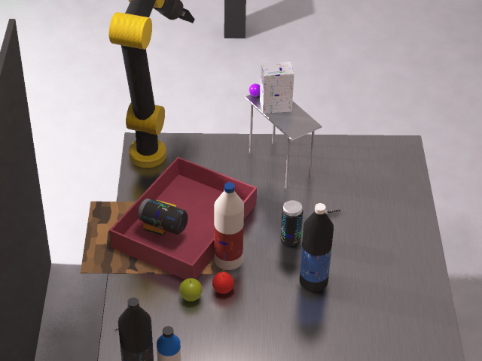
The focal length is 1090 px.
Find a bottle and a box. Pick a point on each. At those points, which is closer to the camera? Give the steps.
Bottle: at (169, 346), depth ≈ 294.4 cm
Box: at (276, 87), depth ≈ 347.0 cm
Depths: 294.4 < 347.0
Closer to the camera: bottle
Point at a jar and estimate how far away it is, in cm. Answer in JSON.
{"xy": [291, 222], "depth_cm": 334.2}
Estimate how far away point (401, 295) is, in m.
3.272
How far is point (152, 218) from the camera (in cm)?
335.5
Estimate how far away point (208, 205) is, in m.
3.542
